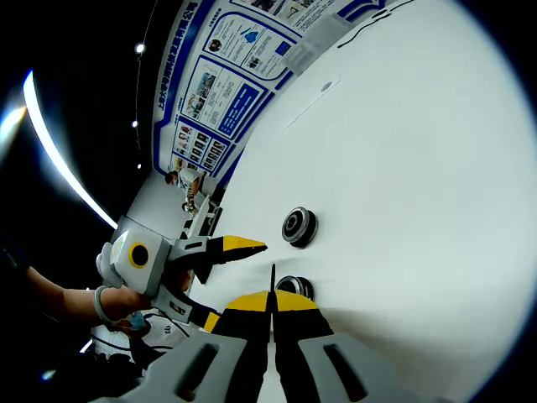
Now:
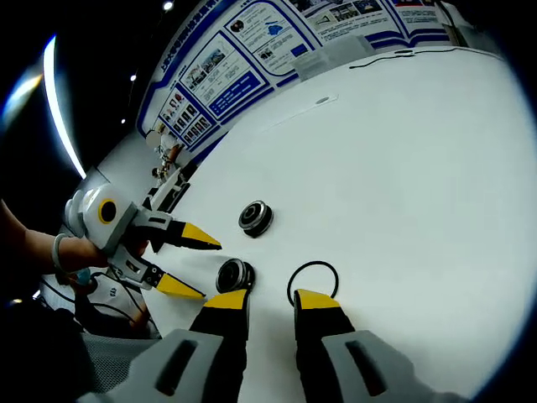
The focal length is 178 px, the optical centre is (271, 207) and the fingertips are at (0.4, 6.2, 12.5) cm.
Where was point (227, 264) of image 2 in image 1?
[281, 284]
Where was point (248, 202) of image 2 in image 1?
[287, 212]
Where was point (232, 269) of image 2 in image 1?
[288, 288]
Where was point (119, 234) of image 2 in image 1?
[158, 275]
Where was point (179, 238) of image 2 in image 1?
[221, 255]
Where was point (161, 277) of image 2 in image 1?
[207, 316]
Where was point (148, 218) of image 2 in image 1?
[183, 248]
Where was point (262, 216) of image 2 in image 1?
[306, 223]
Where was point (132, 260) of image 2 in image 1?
[175, 301]
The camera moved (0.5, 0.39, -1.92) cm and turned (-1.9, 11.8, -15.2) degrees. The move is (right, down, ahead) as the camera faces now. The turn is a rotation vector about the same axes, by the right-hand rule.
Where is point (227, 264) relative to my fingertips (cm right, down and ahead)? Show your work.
Match in image 1: (281, 284)
Lens distortion: too large to triangulate
Depth ≈ 17.8 cm
Right of the camera ≈ -4.7 cm
Down from the camera ≈ 6.0 cm
Offset = (right, down, depth) - fingertips = (-4.7, 6.0, 17.8) - (0.4, 6.2, 12.5) = (-5.1, -0.2, 5.3) cm
If I closed now, would that point be between the fingertips? no
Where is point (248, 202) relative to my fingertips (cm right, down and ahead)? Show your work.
Match in image 1: (287, 212)
Lens distortion: small
Corrected for the turn = (287, 212) rotated by (1.9, -11.8, 15.2) degrees = (250, 205)
Disparity in y = 205 - 202 = 3 px, too small to triangulate
Depth ≈ 27.4 cm
Right of the camera = (x - centre x) × depth / focal length = (248 - 271) × 27.4 / 178 = -3.5 cm
Down from the camera = (y - centre y) × depth / focal length = (202 - 207) × 27.4 / 178 = -0.8 cm
Offset = (right, down, depth) - fingertips = (-3.5, -0.8, 27.4) - (0.4, 6.2, 12.5) = (-3.9, -7.0, 14.9) cm
If I closed now, would that point be between the fingertips? no
